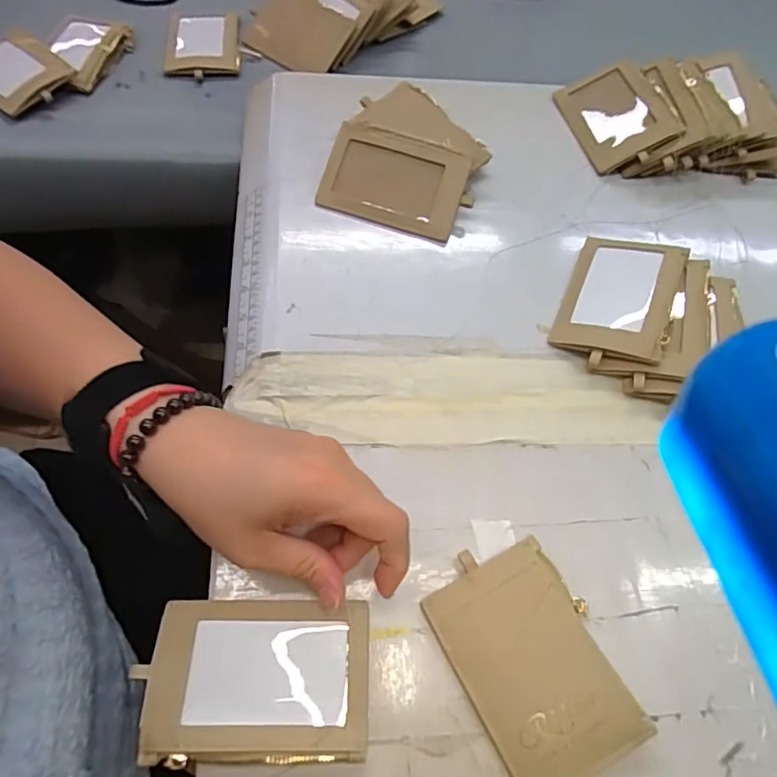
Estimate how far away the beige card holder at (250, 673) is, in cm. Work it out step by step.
Edge pixels: (131, 674), (369, 674)
Actual size: about 12.2 cm
Size in pixels = 369 - 131 = 238 px
Focal length: about 550 px
Distance from the camera = focal length * actual size / size in pixels = 550 * 12.2 / 238 = 28.2 cm
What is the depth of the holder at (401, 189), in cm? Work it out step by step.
Edge pixels: (327, 159), (460, 200)
Actual size: about 11.2 cm
Size in pixels = sqrt((460 - 327)^2 + (200 - 159)^2) = 139 px
Distance from the camera = focal length * actual size / size in pixels = 550 * 11.2 / 139 = 44.3 cm
